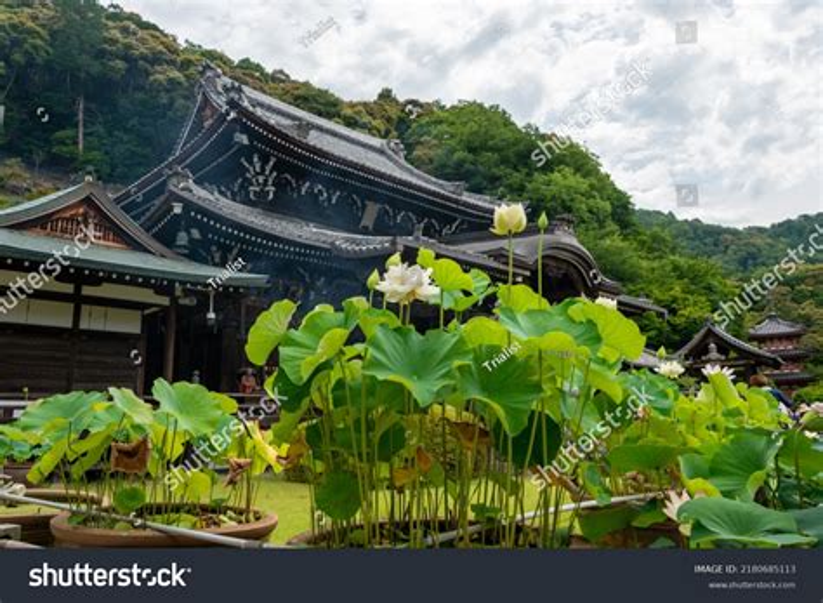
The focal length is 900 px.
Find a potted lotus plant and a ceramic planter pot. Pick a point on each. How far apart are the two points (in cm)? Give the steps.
Potted lotus plant: pixel (445, 404), depth ≈ 248.4 cm
Ceramic planter pot: pixel (151, 536), depth ≈ 267.4 cm
Difference in the image plane ≈ 95.7 cm
Depth difference = 267.4 - 248.4 = 19.0 cm
Straight-line distance = √(difference in the image plane² + depth difference²) = √(95.7² + 19.0²) = 97.6 cm
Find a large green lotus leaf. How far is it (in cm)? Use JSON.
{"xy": [740, 523], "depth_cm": 221.6}
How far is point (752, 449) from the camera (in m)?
2.501
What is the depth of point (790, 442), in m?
2.527
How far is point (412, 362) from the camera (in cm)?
238.6
